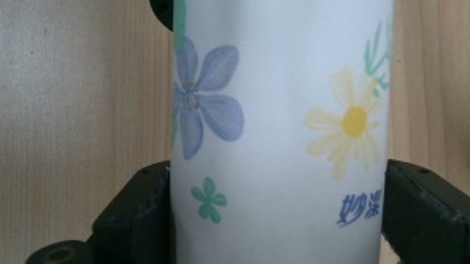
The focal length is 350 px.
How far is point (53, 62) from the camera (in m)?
0.158
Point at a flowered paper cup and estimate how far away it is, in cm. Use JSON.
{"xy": [281, 35], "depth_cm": 6.5}
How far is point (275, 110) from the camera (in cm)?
6.7
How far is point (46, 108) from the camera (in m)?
0.157
